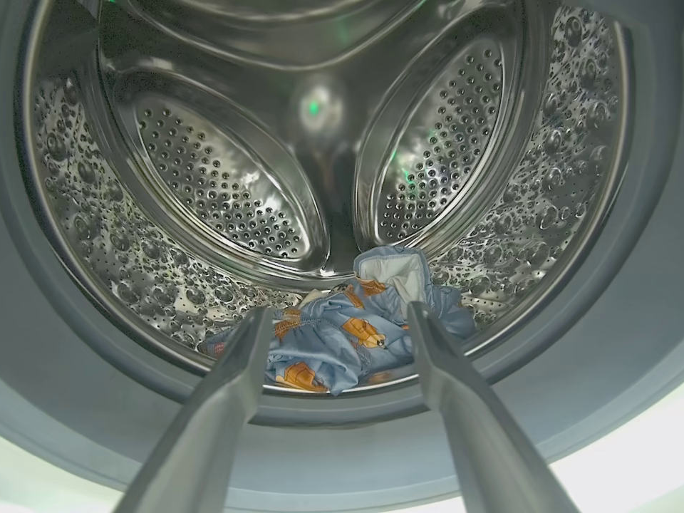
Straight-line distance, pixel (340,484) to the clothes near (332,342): 10 cm.
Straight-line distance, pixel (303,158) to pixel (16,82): 32 cm.
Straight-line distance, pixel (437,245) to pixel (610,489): 33 cm.
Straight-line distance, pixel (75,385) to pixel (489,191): 47 cm.
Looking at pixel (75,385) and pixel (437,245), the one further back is pixel (437,245).
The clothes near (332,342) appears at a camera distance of 27 cm.
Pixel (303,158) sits 43 cm from the camera.
